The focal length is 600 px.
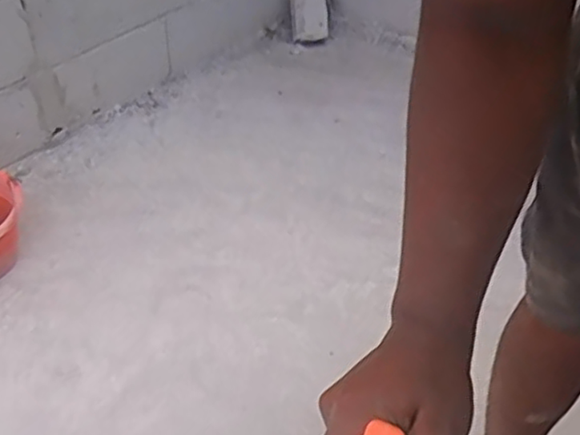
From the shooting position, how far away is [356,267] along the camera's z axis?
130.1 centimetres

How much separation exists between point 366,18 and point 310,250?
90.6cm

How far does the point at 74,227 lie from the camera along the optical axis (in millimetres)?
1337

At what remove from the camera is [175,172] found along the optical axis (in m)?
1.482

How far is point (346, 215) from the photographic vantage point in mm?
1415

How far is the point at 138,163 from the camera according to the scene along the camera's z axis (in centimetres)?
149.5

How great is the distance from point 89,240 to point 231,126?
515mm

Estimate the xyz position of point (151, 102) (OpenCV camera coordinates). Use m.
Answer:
(-0.383, -0.319, 1.638)

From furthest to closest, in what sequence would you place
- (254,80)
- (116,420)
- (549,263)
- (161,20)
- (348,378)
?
(254,80)
(161,20)
(116,420)
(549,263)
(348,378)

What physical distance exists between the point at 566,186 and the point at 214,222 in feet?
2.924

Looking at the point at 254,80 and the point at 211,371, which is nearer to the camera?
the point at 211,371

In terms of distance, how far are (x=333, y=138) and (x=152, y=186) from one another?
49.9cm

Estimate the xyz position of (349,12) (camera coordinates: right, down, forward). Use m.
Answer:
(0.176, -0.625, 1.886)

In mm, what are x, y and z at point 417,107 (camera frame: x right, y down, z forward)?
(87, -76, 437)

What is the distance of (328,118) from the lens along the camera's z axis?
1.682 meters

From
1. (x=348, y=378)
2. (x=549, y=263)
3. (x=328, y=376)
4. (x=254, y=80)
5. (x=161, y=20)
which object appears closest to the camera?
(x=348, y=378)

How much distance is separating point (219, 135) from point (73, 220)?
45.3 centimetres

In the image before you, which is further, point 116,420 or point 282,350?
point 282,350

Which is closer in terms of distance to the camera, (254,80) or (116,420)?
(116,420)

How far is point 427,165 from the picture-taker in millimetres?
433

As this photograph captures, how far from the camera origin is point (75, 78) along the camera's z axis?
142.6cm

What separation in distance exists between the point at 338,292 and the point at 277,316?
0.134m

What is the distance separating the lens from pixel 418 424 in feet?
1.139
